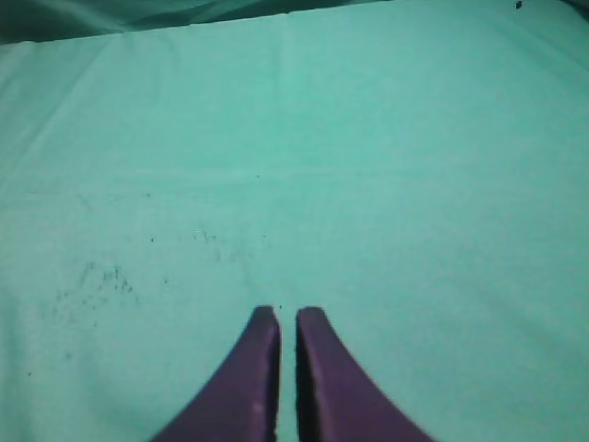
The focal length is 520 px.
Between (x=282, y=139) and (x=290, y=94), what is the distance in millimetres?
78

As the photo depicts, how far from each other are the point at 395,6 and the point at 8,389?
21.98 inches

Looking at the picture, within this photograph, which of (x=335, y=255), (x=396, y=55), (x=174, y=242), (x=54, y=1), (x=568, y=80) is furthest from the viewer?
(x=54, y=1)

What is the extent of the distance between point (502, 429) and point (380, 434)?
196mm

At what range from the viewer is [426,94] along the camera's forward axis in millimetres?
459

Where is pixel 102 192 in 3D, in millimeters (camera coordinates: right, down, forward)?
(-155, -23, 418)

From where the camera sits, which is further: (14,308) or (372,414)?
(14,308)

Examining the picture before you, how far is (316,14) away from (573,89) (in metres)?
0.330

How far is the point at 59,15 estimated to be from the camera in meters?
0.730

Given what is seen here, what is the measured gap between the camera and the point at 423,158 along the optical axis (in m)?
0.391

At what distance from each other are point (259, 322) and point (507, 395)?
0.617 ft

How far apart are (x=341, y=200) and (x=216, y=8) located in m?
0.449

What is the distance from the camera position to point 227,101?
503 millimetres

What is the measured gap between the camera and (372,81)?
0.492m

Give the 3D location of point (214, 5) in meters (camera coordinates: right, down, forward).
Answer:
(-0.109, -0.294, 0.693)

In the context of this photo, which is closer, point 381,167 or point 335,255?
point 335,255

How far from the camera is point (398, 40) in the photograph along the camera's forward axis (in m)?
0.551

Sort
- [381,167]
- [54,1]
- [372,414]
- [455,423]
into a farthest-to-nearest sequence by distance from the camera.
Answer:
1. [54,1]
2. [381,167]
3. [455,423]
4. [372,414]

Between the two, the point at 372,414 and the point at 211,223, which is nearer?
the point at 372,414

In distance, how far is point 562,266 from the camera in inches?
11.78

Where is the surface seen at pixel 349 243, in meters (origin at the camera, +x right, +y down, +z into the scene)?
(0.036, 0.014, 0.336)

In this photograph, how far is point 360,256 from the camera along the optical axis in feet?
1.070

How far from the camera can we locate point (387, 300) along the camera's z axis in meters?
0.298
